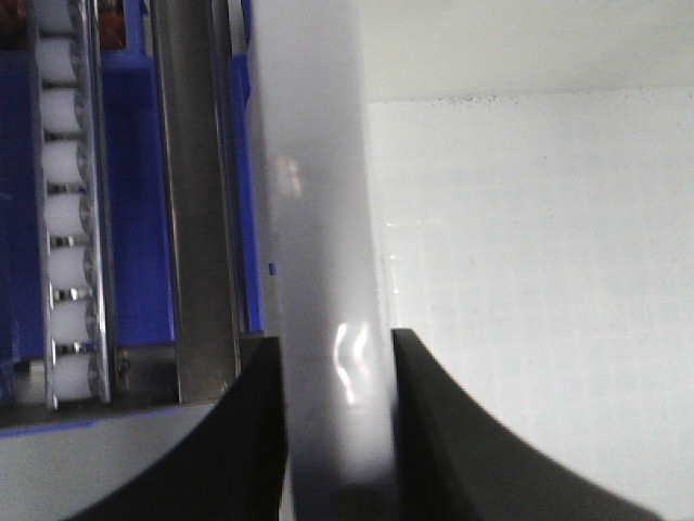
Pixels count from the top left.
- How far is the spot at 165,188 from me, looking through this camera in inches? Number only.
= 13.4
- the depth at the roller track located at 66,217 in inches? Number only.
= 14.0
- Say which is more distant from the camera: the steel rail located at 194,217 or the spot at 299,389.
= steel rail located at 194,217
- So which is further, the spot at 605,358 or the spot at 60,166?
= spot at 60,166
